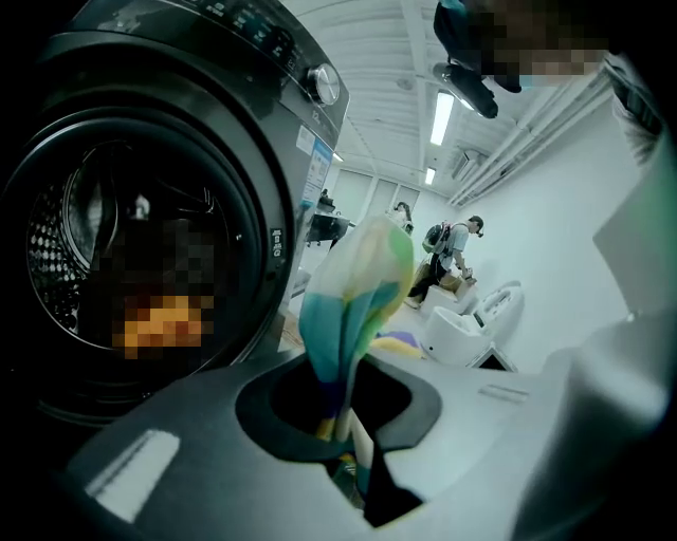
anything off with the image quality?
Fisheye distortion, dark corners, some pixelated patches
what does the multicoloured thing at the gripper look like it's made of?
It looks like thin, soft fabric.
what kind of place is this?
White-walled indoor room with people working
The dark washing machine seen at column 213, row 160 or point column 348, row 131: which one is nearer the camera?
The dark washing machine seen at column 213, row 160.
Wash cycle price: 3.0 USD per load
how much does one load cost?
One load costs 3.0 USD.
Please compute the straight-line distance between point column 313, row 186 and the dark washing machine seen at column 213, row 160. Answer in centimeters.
16.4 centimeters.
